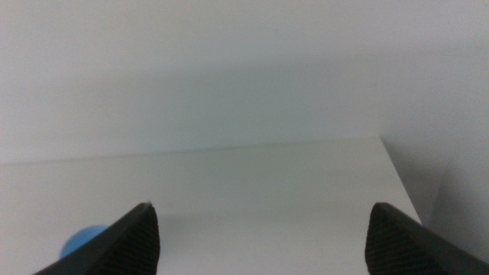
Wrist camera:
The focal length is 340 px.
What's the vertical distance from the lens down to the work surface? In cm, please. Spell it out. forty-one centimetres
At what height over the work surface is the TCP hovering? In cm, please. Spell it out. thirty-two centimetres
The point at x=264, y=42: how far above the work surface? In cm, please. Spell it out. twenty-one centimetres
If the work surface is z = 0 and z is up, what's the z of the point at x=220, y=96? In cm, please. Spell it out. twelve centimetres
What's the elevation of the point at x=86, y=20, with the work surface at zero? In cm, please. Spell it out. twenty-eight centimetres
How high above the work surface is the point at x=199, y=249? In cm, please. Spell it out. zero centimetres
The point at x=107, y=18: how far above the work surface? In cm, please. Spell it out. twenty-eight centimetres
